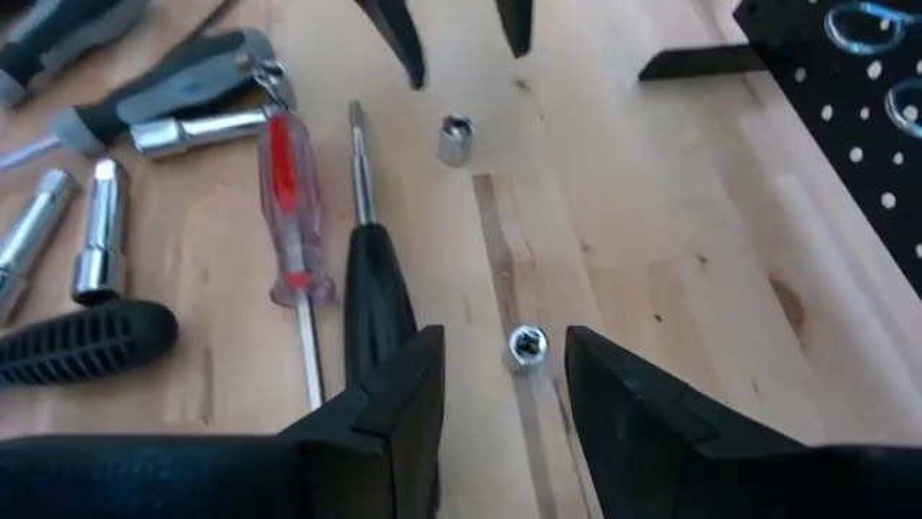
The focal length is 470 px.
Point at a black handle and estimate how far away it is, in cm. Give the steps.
Position in the image: (101, 340)
Edge pixels: (77, 311), (96, 378)
Size in pixels = sqrt((96 - 77)^2 + (378 - 311)^2) = 70 px
Actual size ≈ 2.4 cm
Distance from the camera = focal length * actual size / size in pixels = 470 * 2.4 / 70 = 16.1 cm
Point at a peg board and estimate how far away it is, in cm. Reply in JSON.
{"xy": [837, 84], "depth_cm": 21.4}
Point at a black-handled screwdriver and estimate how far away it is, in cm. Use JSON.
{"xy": [199, 78], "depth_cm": 21.8}
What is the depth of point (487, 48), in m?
0.27
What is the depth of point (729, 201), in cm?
23.7
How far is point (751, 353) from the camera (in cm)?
20.2
